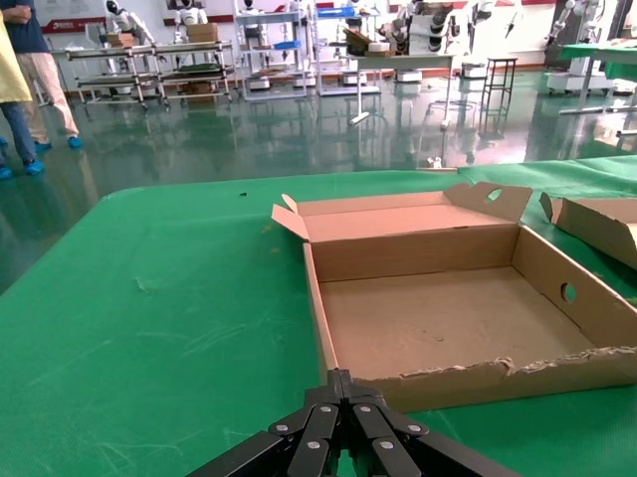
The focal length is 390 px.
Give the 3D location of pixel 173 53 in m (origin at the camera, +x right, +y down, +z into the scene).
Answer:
(-1.655, -2.139, 4.512)

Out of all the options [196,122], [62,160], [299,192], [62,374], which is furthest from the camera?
[196,122]

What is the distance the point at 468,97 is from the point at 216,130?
2.83 m

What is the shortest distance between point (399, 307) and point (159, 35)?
559.2cm

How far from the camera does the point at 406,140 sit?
126.27 inches

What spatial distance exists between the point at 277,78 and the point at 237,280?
5165 millimetres

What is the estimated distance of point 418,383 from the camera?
0.887ft

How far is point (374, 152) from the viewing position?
294.3cm

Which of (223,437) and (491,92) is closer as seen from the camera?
(223,437)

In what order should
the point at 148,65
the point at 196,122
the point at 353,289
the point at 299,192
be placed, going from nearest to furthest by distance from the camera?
the point at 353,289 → the point at 299,192 → the point at 196,122 → the point at 148,65

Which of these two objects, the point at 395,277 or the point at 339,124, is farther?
the point at 339,124

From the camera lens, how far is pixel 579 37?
13.442 ft

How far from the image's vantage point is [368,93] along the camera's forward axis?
191.67 inches

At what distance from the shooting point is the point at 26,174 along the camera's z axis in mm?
2981

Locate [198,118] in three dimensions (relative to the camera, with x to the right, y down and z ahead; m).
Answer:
(-1.280, -1.288, 4.250)

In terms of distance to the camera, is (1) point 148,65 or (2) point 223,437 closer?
(2) point 223,437

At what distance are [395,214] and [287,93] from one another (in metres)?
4.70

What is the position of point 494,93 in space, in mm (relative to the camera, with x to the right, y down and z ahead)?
(2095, -1678, 4552)

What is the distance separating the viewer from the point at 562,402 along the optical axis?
294mm

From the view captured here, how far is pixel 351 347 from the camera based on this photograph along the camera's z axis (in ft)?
1.18

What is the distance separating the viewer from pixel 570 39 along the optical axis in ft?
14.46

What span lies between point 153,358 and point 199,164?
8.889ft

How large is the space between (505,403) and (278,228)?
0.38 m
